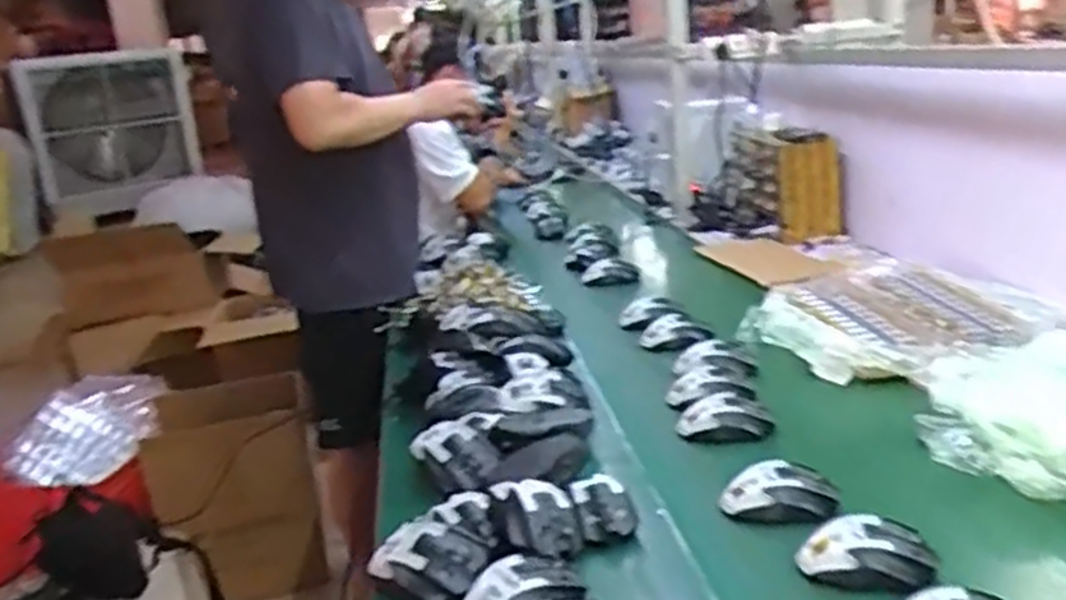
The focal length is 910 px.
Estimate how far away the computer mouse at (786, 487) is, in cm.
93.8
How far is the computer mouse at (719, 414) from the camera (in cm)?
113.9
